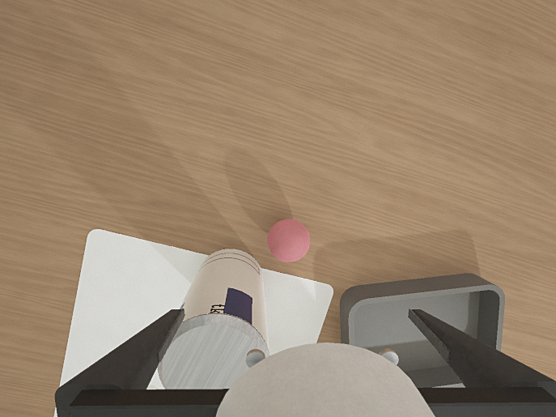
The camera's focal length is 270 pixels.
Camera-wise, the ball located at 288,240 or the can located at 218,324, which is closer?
the can
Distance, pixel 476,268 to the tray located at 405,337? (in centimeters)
10.8 centimeters
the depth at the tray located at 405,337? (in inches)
12.1 inches
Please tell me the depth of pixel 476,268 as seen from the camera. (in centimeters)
30.1 centimeters
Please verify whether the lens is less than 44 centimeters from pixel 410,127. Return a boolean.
true
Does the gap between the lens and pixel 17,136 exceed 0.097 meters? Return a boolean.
true
